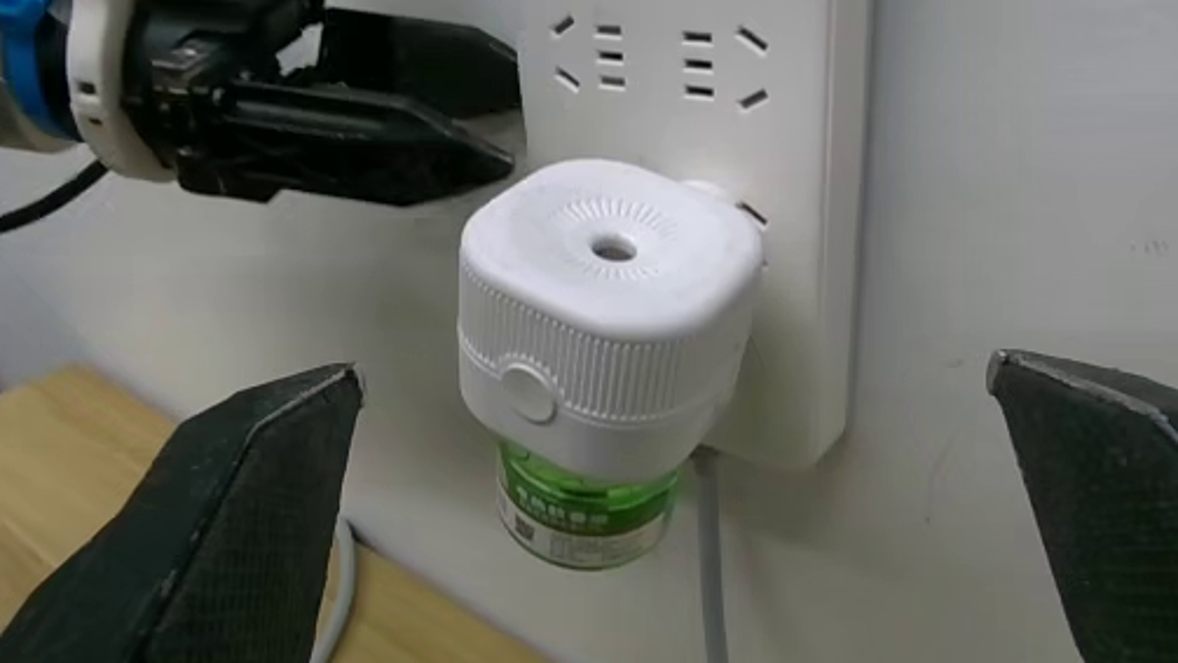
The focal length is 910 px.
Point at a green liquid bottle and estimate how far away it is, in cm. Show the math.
Location: (572, 521)
Opposite edges: (499, 499), (665, 525)
Apparent size = √((665 - 499)² + (525 - 499)²) = 168 px
True size ≈ 4.2 cm
Depth = focal length · true size / apparent size = 910 · 4.2 / 168 = 22.8 cm
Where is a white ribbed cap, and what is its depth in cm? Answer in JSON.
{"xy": [610, 275], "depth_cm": 18.4}
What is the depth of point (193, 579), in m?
0.064
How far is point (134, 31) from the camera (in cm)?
24.4
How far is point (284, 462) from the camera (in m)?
0.082
